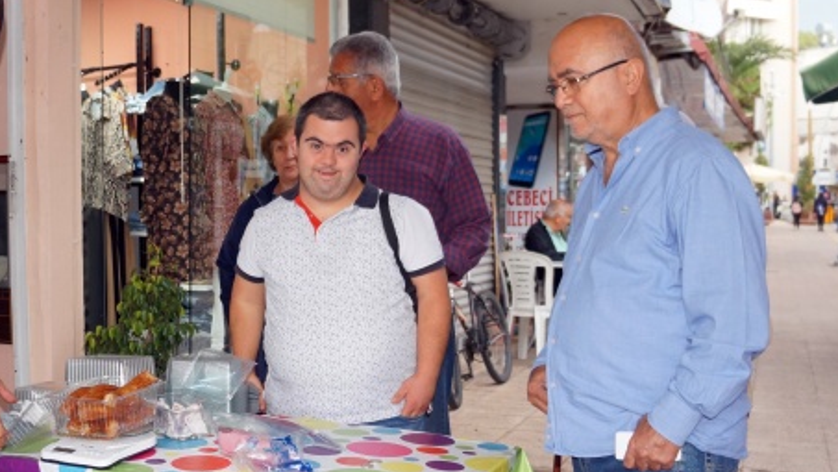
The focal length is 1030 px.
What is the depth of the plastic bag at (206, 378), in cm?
293.9
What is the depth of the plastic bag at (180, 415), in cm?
272.3
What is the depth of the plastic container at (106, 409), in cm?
260.0
